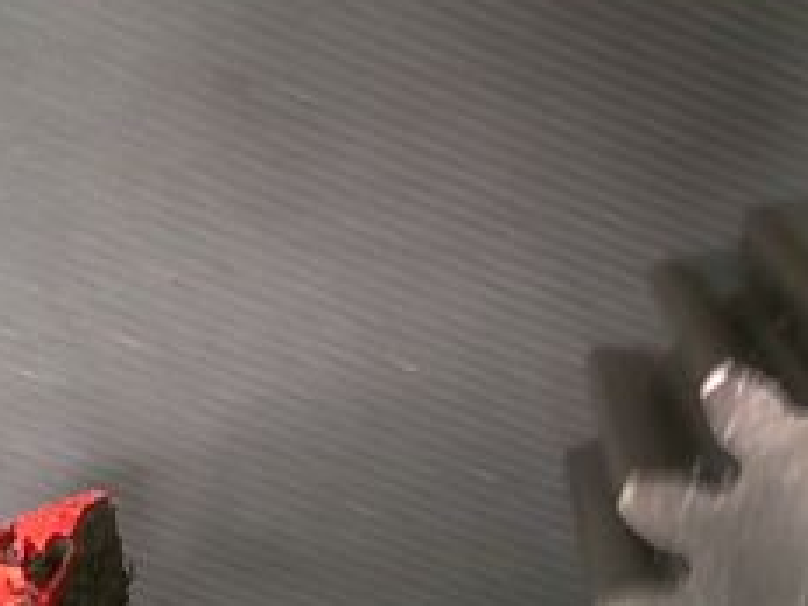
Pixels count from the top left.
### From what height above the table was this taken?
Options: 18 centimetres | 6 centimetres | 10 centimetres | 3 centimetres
10 centimetres

